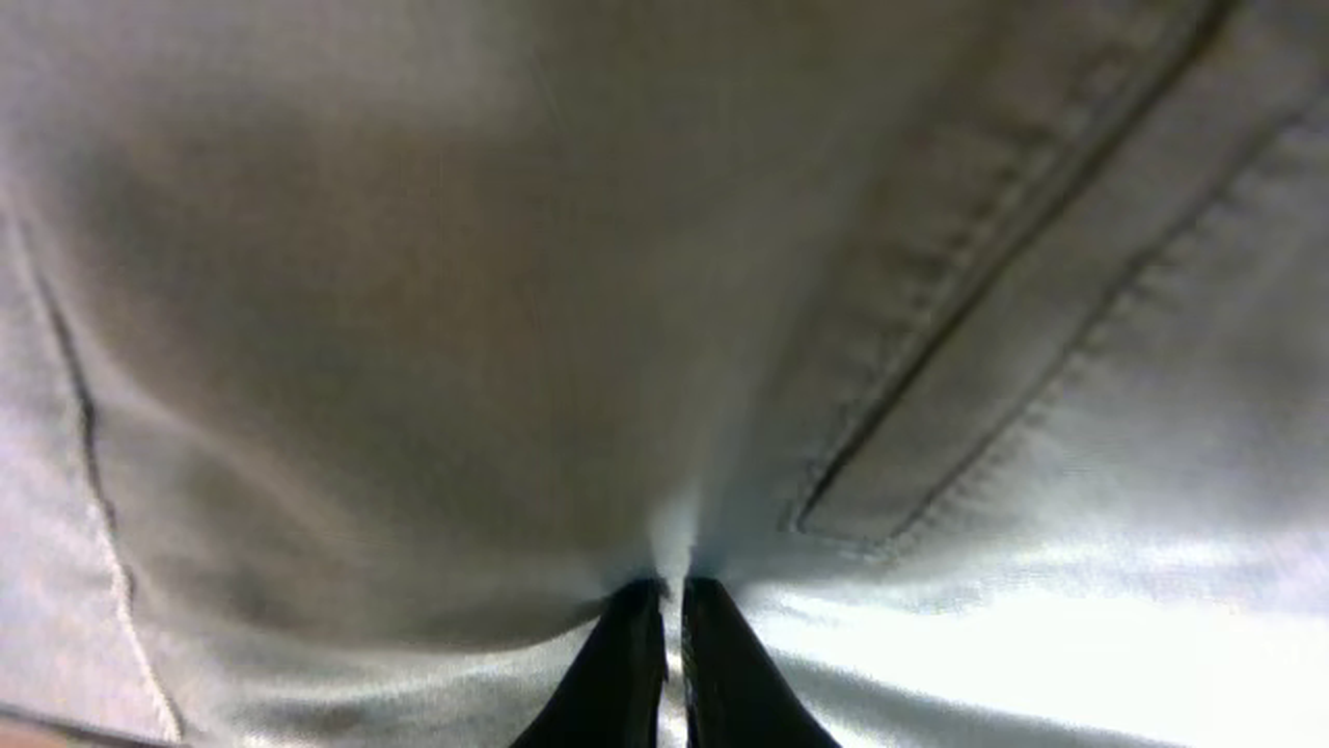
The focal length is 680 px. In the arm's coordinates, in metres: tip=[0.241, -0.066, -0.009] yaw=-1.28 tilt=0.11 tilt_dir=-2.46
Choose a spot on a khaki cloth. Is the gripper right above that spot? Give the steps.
Khaki cloth: pixel (418, 312)
Going straight down, the gripper lands at: (662, 582)
Offset right in the image ≈ -0.027 m
Offset up in the image ≈ 0.046 m
Image right, in the arm's axes = (cos(yaw), sin(yaw)) = (cos(-1.28), sin(-1.28)) = (0.287, -0.958)
Image up, in the arm's axes = (-sin(yaw), cos(yaw)) = (0.958, 0.287)
Move = offset right × image right + offset up × image up = -0.027 × (0.287, -0.958) + 0.046 × (0.958, 0.287) = (0.036, 0.039) m
New position = tip + move = (0.241, -0.066) + (0.036, 0.039) = (0.277, -0.027) m
Distance to move = √(0.036² + 0.039²) = 0.053 m
Lined up (within 0.02 m)? 0.053 ≥ 0.02, so no
